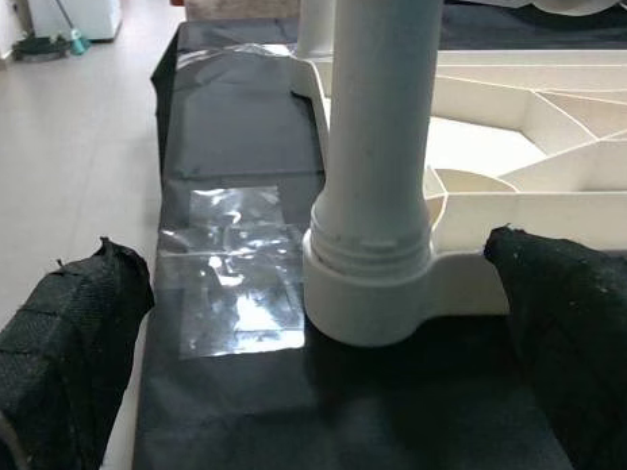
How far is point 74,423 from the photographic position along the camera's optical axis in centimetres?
7.1

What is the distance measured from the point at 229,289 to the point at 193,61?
0.43 m

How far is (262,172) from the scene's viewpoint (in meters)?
0.39

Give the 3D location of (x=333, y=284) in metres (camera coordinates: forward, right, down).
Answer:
(0.231, 0.007, 0.020)

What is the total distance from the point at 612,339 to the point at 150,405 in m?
0.18

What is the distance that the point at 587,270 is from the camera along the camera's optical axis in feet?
0.26

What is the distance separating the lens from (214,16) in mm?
1099

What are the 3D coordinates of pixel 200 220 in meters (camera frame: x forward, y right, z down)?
(0.329, -0.069, -0.009)

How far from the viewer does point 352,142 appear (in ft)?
0.69

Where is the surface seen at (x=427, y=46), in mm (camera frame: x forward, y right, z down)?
(193, 40, -67)

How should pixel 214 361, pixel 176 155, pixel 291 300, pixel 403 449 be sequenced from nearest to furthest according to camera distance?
pixel 403 449, pixel 214 361, pixel 291 300, pixel 176 155

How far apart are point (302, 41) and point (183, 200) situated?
0.812 ft

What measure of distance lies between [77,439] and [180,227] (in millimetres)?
256

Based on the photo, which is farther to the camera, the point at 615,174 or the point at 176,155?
the point at 176,155

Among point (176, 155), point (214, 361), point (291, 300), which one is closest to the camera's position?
point (214, 361)

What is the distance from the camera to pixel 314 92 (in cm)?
49.2

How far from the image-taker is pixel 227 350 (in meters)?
0.24

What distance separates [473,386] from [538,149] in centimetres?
23.4

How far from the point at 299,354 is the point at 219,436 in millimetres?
51

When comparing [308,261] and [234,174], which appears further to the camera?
[234,174]

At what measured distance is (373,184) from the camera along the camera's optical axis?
8.39 inches

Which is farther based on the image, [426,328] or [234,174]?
[234,174]

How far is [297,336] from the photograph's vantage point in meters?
0.25
